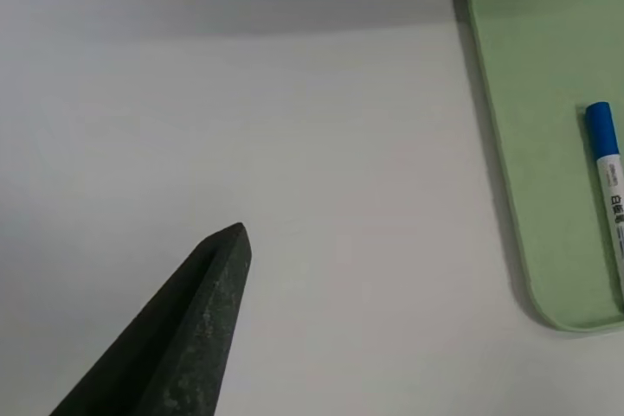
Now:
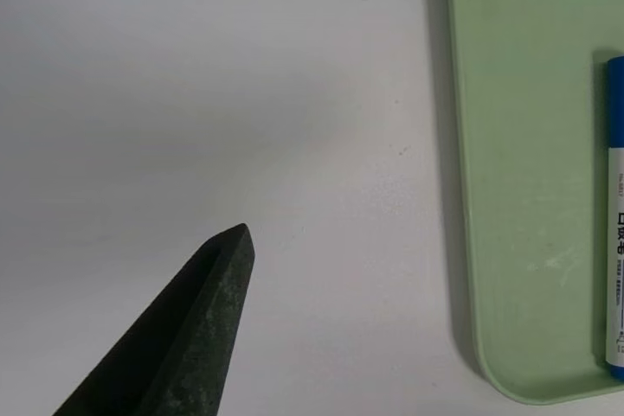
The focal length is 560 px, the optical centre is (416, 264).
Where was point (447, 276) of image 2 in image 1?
[503, 247]
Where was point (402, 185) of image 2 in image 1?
[466, 189]
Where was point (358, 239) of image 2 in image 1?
[442, 223]
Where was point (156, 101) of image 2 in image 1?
[315, 144]
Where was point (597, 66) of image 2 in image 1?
[579, 112]
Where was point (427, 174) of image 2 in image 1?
[482, 182]
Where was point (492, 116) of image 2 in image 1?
[518, 145]
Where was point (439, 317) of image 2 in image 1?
[501, 276]
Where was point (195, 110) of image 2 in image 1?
[338, 148]
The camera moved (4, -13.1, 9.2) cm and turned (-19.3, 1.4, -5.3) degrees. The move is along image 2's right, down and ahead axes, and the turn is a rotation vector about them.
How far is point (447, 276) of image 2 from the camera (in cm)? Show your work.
Match in image 1: (503, 247)
Lens distortion: small
Without the rotation = (503, 247) rotated by (19.3, -1.4, 5.3) degrees = (505, 58)
Disparity in y = 58 - 276 = -218 px
Pixels from centre = 58 - 264 = -206 px
Depth = (focal length * move down - pixels from centre * move ahead) / disparity = (560 * (-13.1) - (-206) * 9.2) / (-218) = (-7336 - (-1895.2)) / (-218) = -5440.8 / (-218) = 25.0 cm
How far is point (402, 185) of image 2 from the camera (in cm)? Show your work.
Match in image 1: (466, 189)
Lens distortion: small
Without the rotation = (466, 189) rotated by (19.3, -1.4, 5.3) degrees = (474, -15)
Disparity in y = -15 - 185 = -200 px
Pixels from centre = -15 - 264 = -279 px
Depth = (focal length * move down - pixels from centre * move ahead) / disparity = (560 * (-13.1) - (-279) * 9.2) / (-200) = (-7336 - (-2566.8)) / (-200) = -4769.2 / (-200) = 23.8 cm
